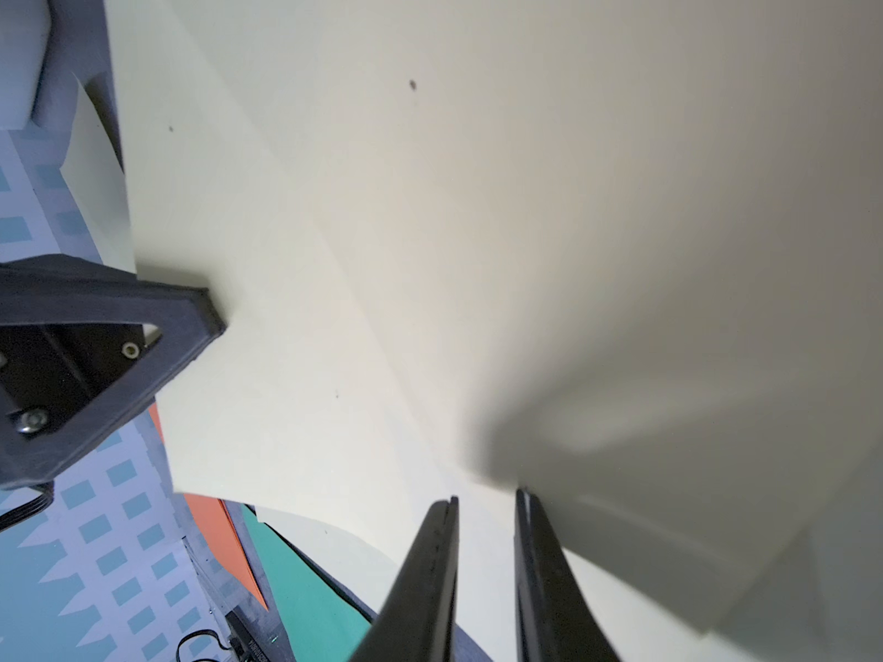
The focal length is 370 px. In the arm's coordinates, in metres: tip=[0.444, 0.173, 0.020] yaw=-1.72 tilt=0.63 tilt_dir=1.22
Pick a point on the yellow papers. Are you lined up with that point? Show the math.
Yellow papers: at (477, 229)
Spot straight below the gripper: (505, 505)
Offset right in the picture: about -0.005 m
Offset up in the picture: about 0.070 m
Picture right, in the arm's axes = (cos(yaw), sin(yaw)) = (cos(-1.72), sin(-1.72)) = (-0.149, -0.989)
Picture up, in the arm's axes = (-sin(yaw), cos(yaw)) = (0.989, -0.149)
Move = offset right * picture right + offset up * picture up = -0.005 * (-0.149, -0.989) + 0.070 * (0.989, -0.149) = (0.070, -0.005) m
Goal = tip + move = (0.444, 0.173) + (0.070, -0.005) = (0.514, 0.168) m
Length of the move = sqrt(0.070^2 + (-0.005)^2) = 0.070 m
Lined up (within 0.02 m)? 0.070 >= 0.02, so no
